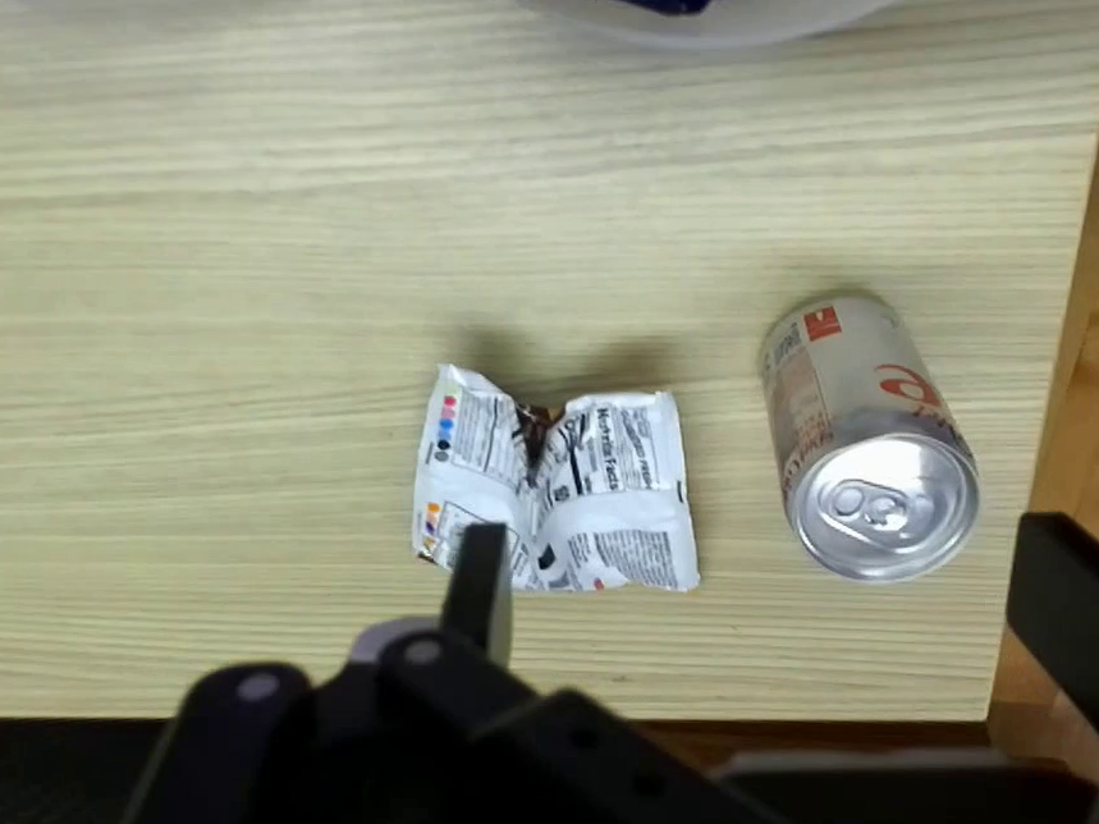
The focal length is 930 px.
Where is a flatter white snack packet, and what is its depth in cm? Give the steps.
Pixel: (568, 475)
Endpoints: (417, 469), (687, 503)
Size in the image = √((687 − 417)² + (503 − 469)²) = 272 px
Physical size ≈ 11.2 cm
Depth = focal length × physical size / size in the image = 930 × 11.2 / 272 = 38.3 cm
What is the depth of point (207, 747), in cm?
9.4
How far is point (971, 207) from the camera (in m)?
0.33
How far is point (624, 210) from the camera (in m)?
0.34
